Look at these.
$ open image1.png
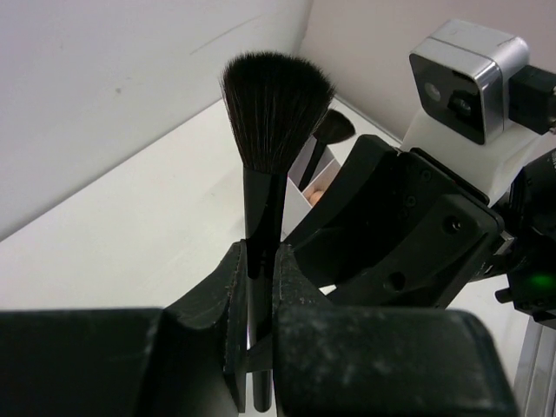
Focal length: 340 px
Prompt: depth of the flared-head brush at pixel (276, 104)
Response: around 0.109m

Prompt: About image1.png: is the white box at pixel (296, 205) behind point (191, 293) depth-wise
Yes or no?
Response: yes

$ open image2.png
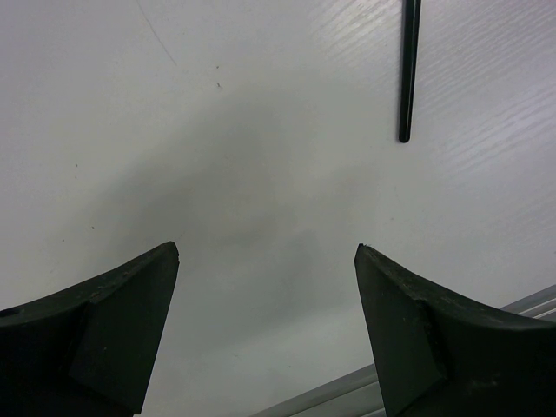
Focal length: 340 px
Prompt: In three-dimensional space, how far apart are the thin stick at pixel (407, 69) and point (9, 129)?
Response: around 0.224m

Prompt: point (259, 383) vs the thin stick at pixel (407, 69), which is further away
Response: point (259, 383)

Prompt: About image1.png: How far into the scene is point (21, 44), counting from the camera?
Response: around 0.323m

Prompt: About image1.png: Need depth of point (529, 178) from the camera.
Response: around 0.189m

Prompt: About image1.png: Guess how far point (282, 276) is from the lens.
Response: around 0.105m

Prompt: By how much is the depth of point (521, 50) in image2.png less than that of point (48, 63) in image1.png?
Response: 0.192m

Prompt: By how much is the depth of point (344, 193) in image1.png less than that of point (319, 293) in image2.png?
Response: 0.041m

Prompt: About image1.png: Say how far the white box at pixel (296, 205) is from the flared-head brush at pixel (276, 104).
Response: around 0.379m

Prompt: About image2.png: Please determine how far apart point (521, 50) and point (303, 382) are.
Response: around 0.245m

